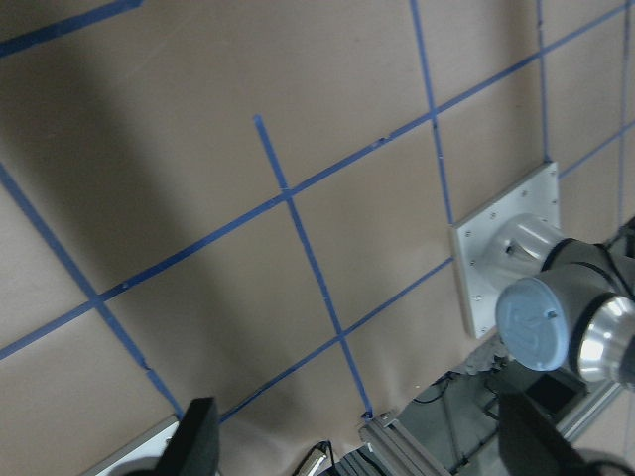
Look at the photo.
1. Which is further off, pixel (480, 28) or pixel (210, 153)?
pixel (480, 28)
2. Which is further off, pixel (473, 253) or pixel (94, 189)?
pixel (473, 253)
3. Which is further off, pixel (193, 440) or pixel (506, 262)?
pixel (506, 262)
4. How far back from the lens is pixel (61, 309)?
46.7 centimetres
